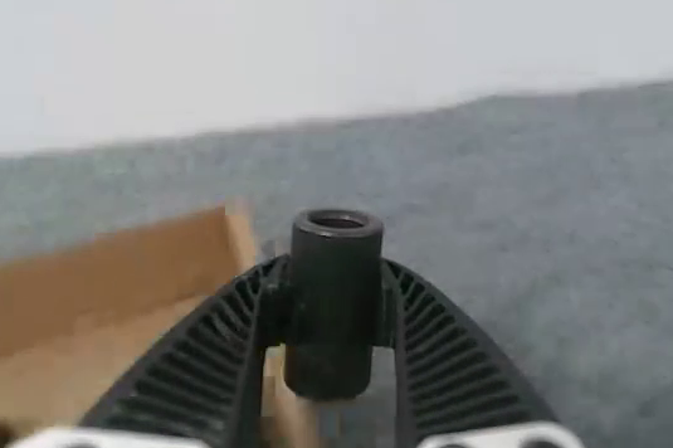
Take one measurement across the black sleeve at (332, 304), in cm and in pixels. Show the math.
Physical size: about 1.9 cm
Endpoints: (287, 304), (382, 305)
Size in pixels = sqrt((382 - 287)^2 + (305 - 304)^2) = 95 px
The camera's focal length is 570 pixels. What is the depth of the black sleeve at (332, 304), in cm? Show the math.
Distance = focal length * physical size / size in pixels = 570 * 1.9 / 95 = 11.4 cm
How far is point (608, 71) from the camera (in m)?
0.332
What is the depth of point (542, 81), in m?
0.336
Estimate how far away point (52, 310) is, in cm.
20.3
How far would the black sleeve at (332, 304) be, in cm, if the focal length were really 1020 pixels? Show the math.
Distance = focal length * physical size / size in pixels = 1020 * 1.9 / 95 = 20.4 cm
